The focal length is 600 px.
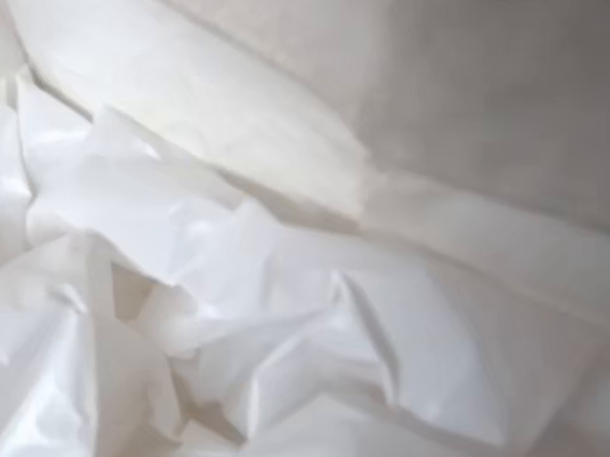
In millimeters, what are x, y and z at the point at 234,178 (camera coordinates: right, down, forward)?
(-11, -7, 88)

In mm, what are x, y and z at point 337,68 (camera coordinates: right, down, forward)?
(2, -16, 72)

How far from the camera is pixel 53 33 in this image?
0.085 m

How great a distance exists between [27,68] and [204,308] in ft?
0.166

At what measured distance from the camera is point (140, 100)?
0.089 metres

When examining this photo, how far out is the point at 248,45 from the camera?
0.246 ft

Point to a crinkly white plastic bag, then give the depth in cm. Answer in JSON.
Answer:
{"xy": [27, 341], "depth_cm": 7.0}

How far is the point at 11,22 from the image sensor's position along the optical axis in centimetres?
8.7

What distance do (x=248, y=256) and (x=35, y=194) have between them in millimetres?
35

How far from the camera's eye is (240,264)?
0.078 meters

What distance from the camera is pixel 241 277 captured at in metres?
0.078

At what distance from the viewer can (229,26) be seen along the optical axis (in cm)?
7.4

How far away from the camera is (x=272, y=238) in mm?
76

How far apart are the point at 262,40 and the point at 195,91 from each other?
0.053 feet
